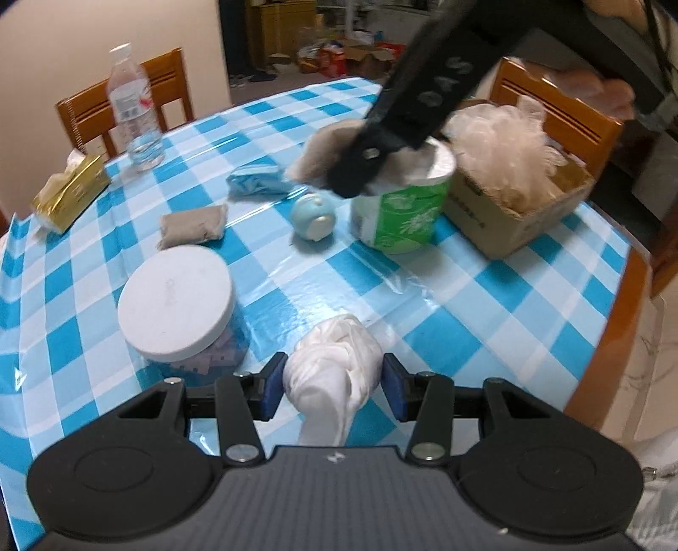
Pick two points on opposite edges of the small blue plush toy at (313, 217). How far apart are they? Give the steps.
True span: about 4.5 cm
Edges: (290, 217), (335, 217)
Span in the image = 335 - 290 = 45 px
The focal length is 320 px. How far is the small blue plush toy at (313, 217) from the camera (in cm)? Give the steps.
Distance = focal length * true span / span in the image = 320 * 4.5 / 45 = 32.0 cm
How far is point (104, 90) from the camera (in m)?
0.55
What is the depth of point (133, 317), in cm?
19.3
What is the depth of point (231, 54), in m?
2.88
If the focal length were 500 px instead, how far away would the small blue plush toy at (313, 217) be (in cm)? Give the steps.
Distance = focal length * true span / span in the image = 500 * 4.5 / 45 = 50.0 cm
